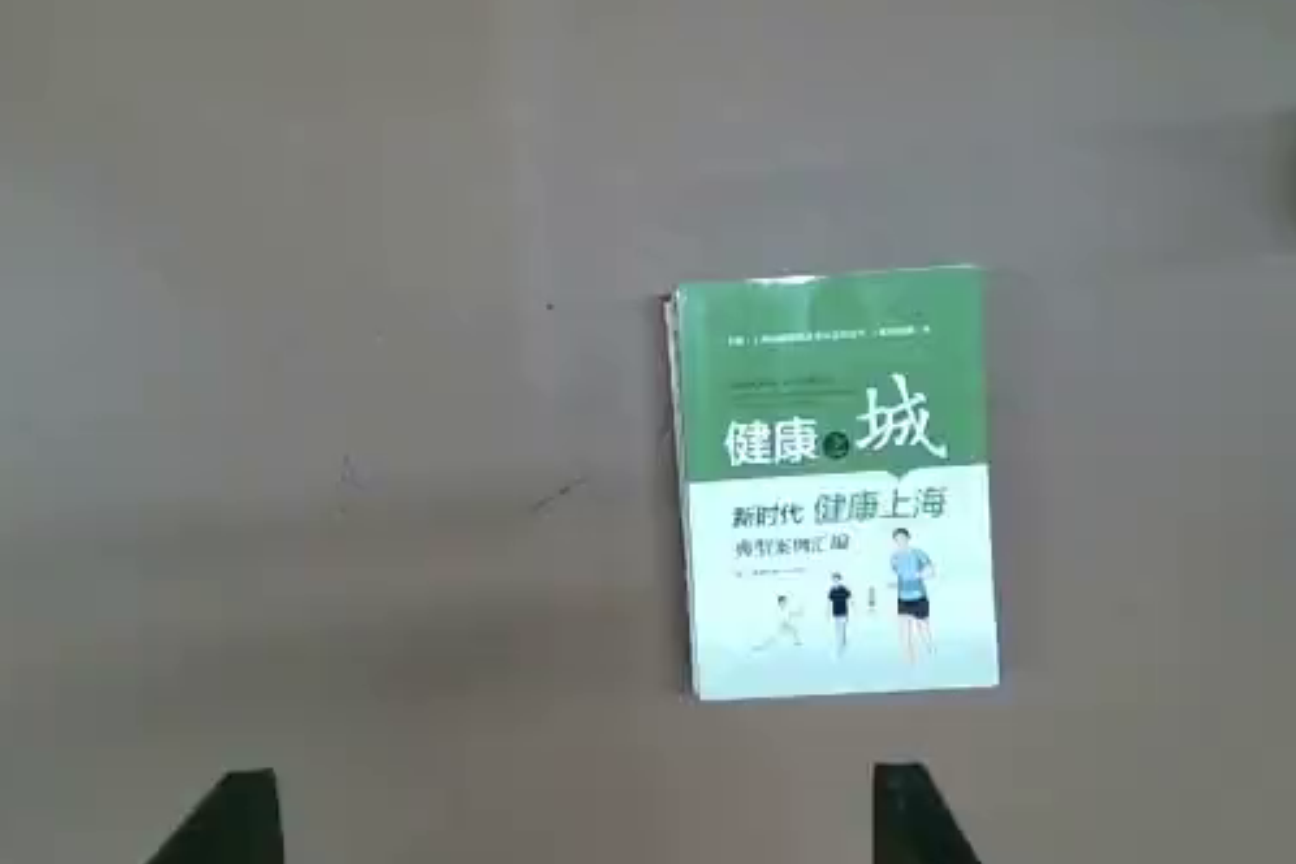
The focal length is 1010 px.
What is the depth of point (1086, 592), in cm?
61.8
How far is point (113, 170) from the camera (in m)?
0.607
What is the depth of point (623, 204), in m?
0.608
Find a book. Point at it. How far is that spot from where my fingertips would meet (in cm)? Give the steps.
Where the fingertips would meet: at (585, 771), depth ≈ 15.6 cm
Book: at (826, 389), depth ≈ 56.7 cm
Forward = object depth - fingertip depth = 56.7 - 15.6 = 41.1 cm
Right of the fingertips ≈ 11.3 cm
Down from the fingertips ≈ -7.1 cm
Distance = √(forward² + right² + down²) = √(41.1² + 11.3² + (-7.1)²) = 43.2 cm
